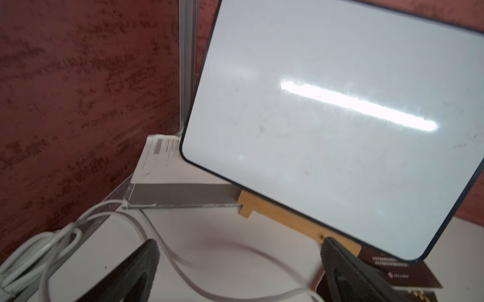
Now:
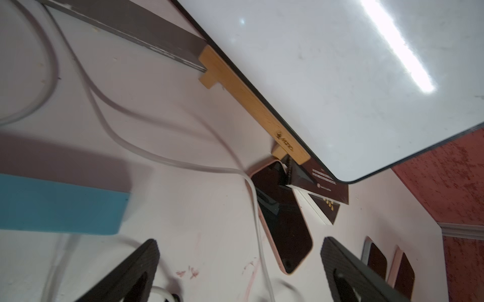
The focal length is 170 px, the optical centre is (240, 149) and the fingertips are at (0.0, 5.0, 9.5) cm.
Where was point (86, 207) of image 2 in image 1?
out of view
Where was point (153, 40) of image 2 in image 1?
[203, 200]
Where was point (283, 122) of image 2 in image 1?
[320, 223]
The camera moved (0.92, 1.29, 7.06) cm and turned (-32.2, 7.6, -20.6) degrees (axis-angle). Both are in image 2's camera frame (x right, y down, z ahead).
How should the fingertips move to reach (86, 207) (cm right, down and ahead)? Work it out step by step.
Match in image 1: out of view, so can't triangulate
Depth ~ 12.3 cm
Right of the camera ~ -11.2 cm
Down from the camera ~ 3.9 cm
From the fingertips = (right, down, depth) - fingertips = (-11.2, 3.9, 12.3) - (0.0, 5.0, 9.5) = (-11.2, -1.1, 2.8) cm
Is that point where the fingertips would close? no
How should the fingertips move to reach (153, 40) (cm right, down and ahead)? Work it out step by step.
Match in image 1: (203, 200)
Lens distortion: small, but non-square pixels can throw off triangulation
Depth ~ 21.5 cm
Right of the camera ~ -11.0 cm
Down from the camera ~ -13.1 cm
From the fingertips = (right, down, depth) - fingertips = (-11.0, -13.1, 21.5) - (0.0, 5.0, 9.5) = (-11.0, -18.1, 12.0) cm
Is that point where the fingertips would close? no
